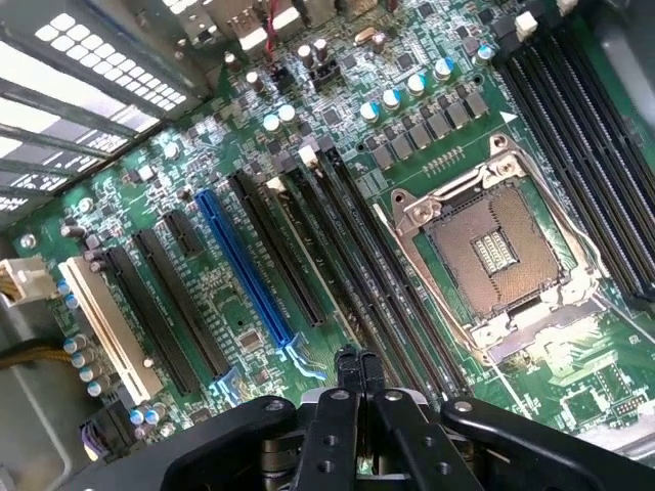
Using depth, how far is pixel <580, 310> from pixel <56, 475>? Around 26.5 cm.
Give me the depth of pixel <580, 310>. Around 18.8 cm.
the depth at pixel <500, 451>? Around 9.2 cm.
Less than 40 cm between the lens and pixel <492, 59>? Yes.
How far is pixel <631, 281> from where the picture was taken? Around 19.2 cm.
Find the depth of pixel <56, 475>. Around 19.5 cm.
